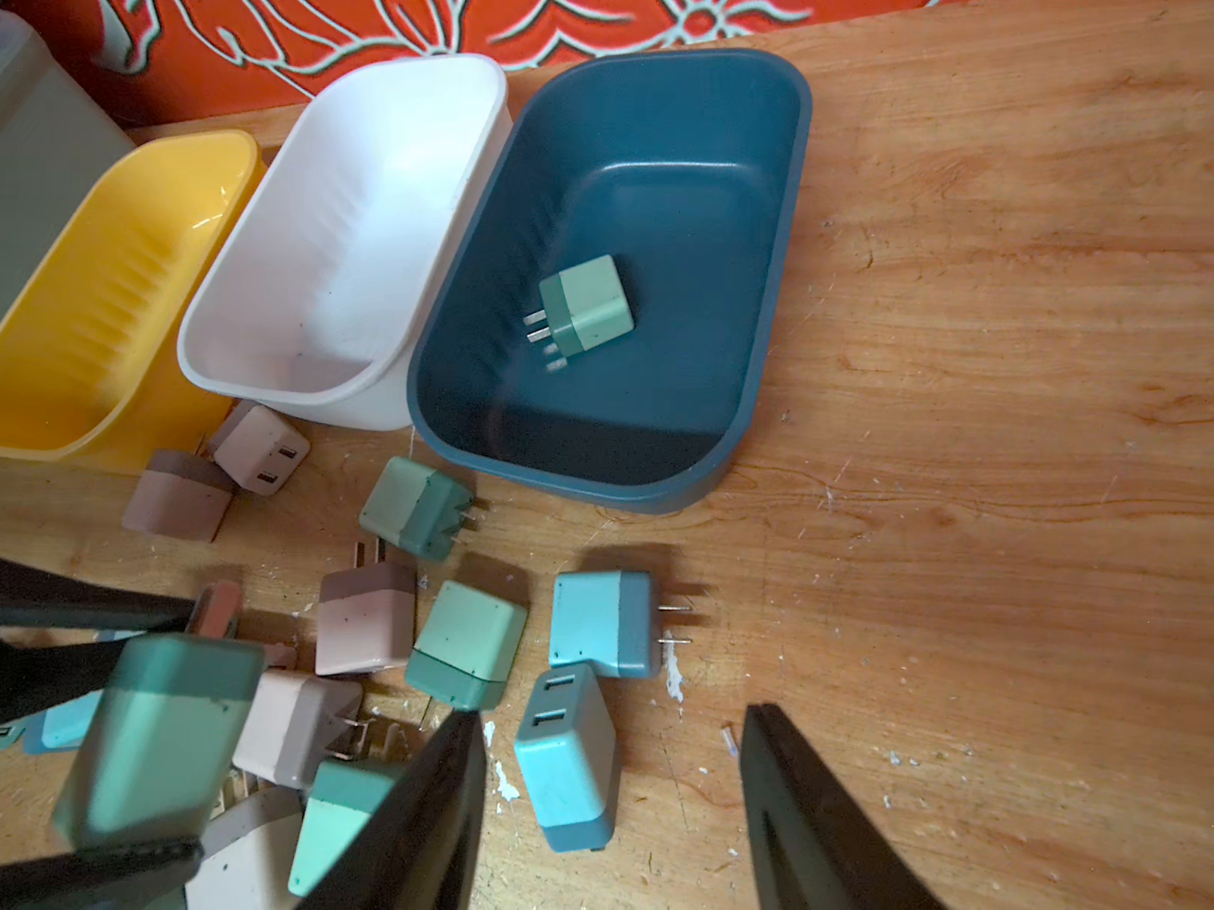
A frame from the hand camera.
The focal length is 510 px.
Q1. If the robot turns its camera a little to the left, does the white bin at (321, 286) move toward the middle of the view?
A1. yes

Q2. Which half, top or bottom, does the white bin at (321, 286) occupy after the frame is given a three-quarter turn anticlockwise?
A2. top

